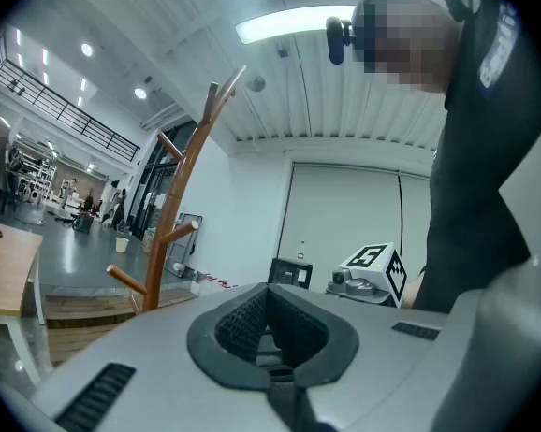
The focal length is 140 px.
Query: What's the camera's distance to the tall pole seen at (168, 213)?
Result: The camera is 0.8 ft from the tall pole seen at (168, 213).
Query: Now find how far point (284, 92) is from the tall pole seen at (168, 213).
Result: Close to 6.4 ft.
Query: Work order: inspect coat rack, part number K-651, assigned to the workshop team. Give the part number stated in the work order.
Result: K-651
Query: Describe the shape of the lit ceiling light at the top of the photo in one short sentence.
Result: It is a long, narrow strip with a slight curve.
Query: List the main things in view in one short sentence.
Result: A wooden rack with pegs, a person in a dark shirt, a white block with black patterns, a ceiling light, a railing and a dark gripper are in view.
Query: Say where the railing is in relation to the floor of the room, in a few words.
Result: High above the floor
